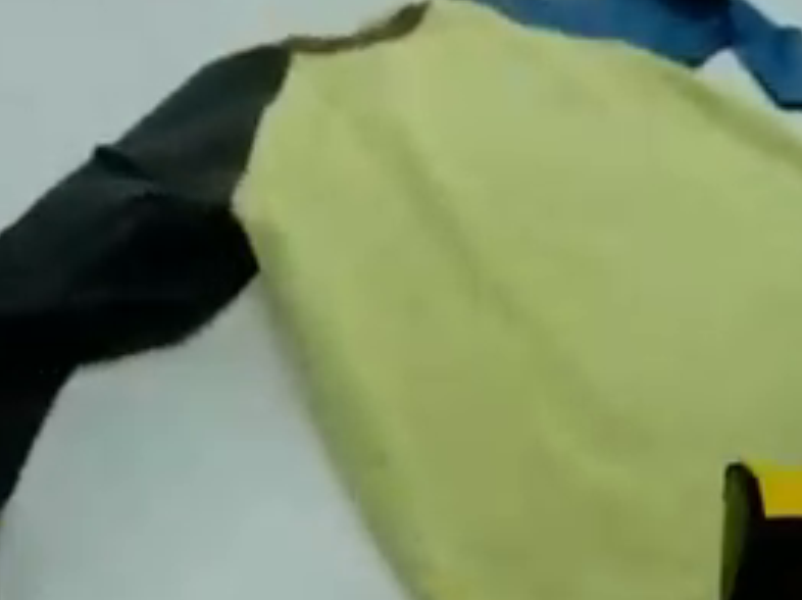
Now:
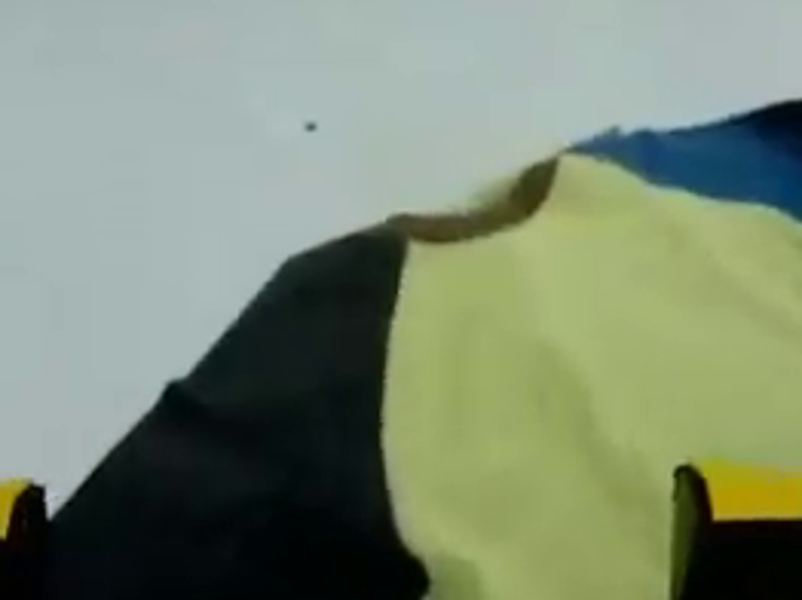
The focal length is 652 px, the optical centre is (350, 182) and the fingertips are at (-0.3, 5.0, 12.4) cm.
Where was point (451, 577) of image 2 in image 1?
[279, 264]
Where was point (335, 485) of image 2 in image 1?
[206, 193]
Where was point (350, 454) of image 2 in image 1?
[222, 177]
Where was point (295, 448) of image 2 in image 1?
[183, 174]
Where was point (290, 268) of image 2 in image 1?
[202, 73]
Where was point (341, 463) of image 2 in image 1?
[214, 182]
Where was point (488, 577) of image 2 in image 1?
[307, 263]
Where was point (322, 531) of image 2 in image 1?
[189, 219]
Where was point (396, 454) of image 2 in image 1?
[255, 177]
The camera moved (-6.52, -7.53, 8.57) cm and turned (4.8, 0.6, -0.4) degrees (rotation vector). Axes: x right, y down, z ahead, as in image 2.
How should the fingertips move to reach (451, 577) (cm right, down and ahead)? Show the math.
Match in image 1: (279, 264)
Lens distortion: too large to triangulate
Depth by eye: about 17.0 cm
Right of the camera: about 3.1 cm
Down from the camera: about 12.0 cm
From the fingertips = (right, down, depth) - fingertips = (3.1, 12.0, 17.0) - (-0.3, 5.0, 12.4) = (3.4, 7.0, 4.6) cm
Between the fingers? no
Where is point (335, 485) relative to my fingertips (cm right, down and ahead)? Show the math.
Match in image 1: (206, 193)
Lens distortion: too large to triangulate
Depth by eye: about 20.7 cm
Right of the camera: about -0.5 cm
Down from the camera: about 10.4 cm
From the fingertips = (right, down, depth) - fingertips = (-0.5, 10.4, 20.7) - (-0.3, 5.0, 12.4) = (-0.2, 5.4, 8.3) cm
Between the fingers? no
